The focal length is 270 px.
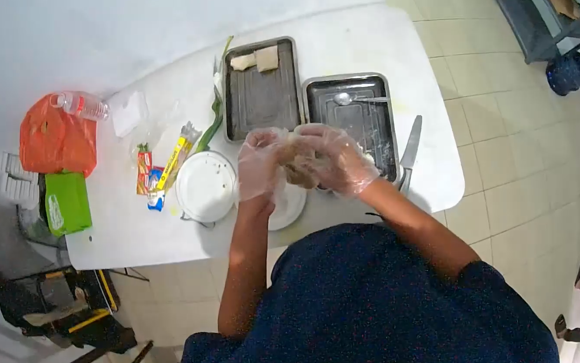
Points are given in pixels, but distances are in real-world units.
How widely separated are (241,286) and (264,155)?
0.217m

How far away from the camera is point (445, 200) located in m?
0.698

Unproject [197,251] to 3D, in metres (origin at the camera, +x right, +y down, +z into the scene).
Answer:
(-0.320, 0.236, 0.861)

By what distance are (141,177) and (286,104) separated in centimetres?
61.6

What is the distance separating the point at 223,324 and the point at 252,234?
177mm

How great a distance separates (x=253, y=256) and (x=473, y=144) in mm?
1505

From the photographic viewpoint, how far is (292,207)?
2.475 feet

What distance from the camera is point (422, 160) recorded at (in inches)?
28.29

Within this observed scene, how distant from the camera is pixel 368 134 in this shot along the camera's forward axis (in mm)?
767

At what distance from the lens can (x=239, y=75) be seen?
852 mm

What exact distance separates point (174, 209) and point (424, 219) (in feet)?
2.575

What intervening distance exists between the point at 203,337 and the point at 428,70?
91.5cm

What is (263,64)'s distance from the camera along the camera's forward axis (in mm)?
828

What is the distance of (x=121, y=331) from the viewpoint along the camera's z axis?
1.663m

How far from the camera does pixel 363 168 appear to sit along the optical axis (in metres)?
0.426

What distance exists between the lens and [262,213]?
426 millimetres

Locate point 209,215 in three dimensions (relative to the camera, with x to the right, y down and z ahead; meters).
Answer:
(-0.263, 0.109, 0.839)

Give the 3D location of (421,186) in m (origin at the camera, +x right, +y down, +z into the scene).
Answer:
(0.381, 0.015, 0.713)
